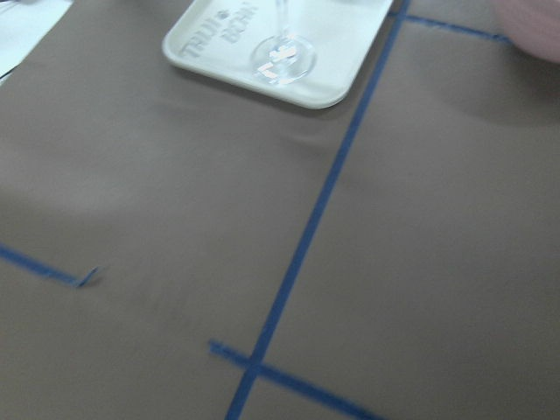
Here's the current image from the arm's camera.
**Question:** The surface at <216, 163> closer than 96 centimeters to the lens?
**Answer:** Yes

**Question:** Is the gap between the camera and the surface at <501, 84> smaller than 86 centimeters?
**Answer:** Yes

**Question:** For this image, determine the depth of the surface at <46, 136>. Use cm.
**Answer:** 42.9 centimeters

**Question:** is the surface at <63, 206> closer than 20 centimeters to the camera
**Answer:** No

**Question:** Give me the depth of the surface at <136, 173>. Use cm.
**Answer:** 40.1 centimeters

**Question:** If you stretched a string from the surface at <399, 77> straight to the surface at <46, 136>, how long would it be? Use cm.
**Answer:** 37.9 centimeters

